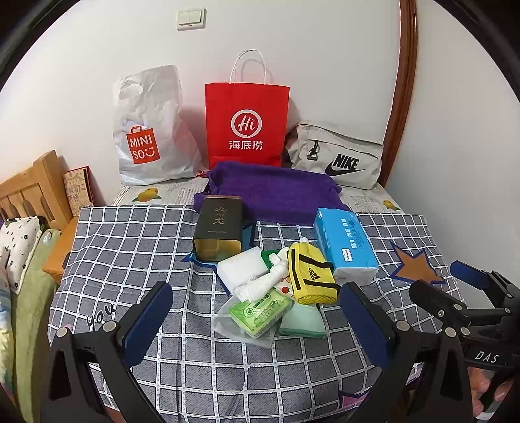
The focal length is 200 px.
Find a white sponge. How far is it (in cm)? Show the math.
Location: (241, 268)
Edge pixels: (221, 280), (260, 256)
Span in pixels = √((260 - 221)² + (280 - 256)²) = 46 px
Actual span ≈ 7.3 cm
Depth = focal length × actual span / span in pixels = 200 × 7.3 / 46 = 31.7 cm
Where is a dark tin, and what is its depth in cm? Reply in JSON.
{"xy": [219, 229], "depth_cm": 32.2}
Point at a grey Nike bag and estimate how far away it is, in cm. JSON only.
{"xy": [337, 156], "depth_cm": 55.4}
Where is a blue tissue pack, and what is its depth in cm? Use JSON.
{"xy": [344, 243], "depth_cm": 32.2}
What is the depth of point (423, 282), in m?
0.10
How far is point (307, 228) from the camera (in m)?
0.43
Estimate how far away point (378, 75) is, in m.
0.50
